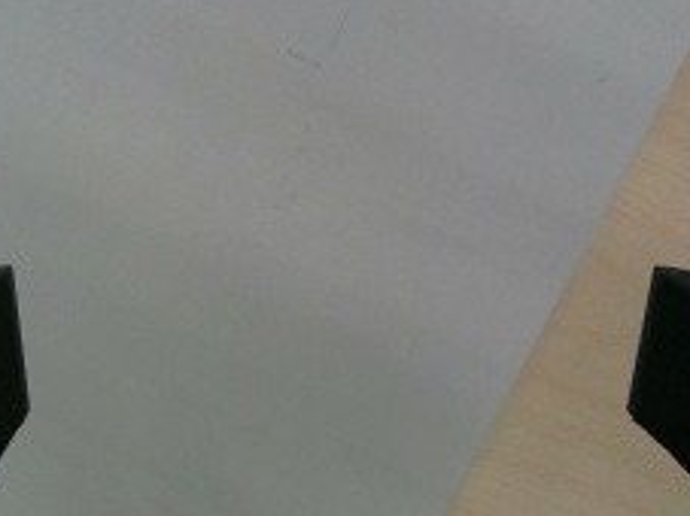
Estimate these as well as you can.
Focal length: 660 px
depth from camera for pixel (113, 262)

Its depth is about 32.9 cm.

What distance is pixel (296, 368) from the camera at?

Roughly 33.5 cm from the viewpoint.

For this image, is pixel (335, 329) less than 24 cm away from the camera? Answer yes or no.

No

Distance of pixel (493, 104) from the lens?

Approximately 32.9 cm.

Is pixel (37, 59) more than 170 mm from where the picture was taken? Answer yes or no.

Yes

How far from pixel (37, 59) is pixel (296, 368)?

It's about 20.7 cm.

